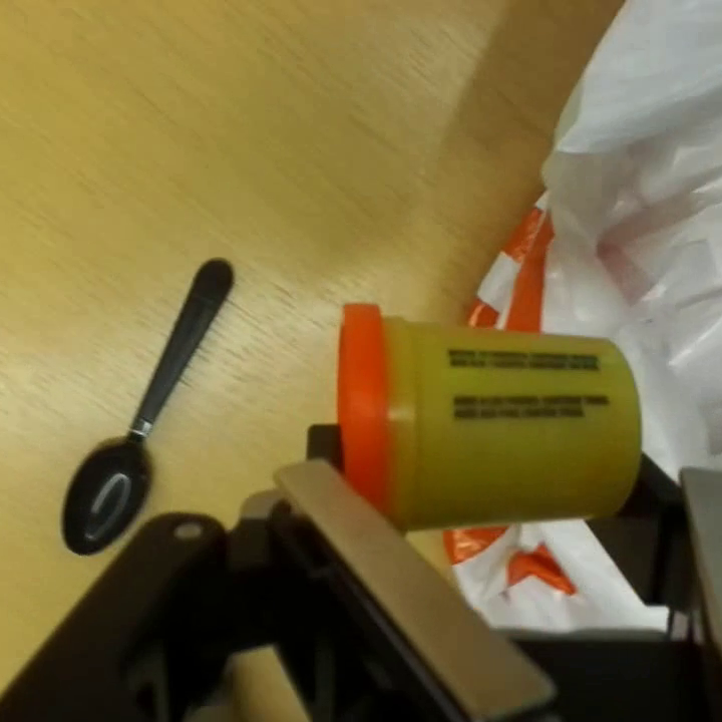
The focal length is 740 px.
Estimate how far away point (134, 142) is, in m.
0.31
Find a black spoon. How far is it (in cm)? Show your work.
Position in the image: (108, 489)
Endpoints: (71, 549), (231, 287)
Size in pixels = sqrt((231 - 71)^2 + (549 - 287)^2) = 307 px
Real size ≈ 14.6 cm
Depth = focal length * real size / size in pixels = 740 * 14.6 / 307 = 35.2 cm
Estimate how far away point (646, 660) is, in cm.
9.0
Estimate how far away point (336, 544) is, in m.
0.10
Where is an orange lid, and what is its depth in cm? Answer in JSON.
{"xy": [362, 342], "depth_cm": 13.8}
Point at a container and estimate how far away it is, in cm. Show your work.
Position in the image: (486, 414)
Endpoints: (338, 417), (639, 417)
Size in pixels = 639 - 338 = 301 px
Real size ≈ 5.8 cm
Depth = focal length * real size / size in pixels = 740 * 5.8 / 301 = 14.3 cm
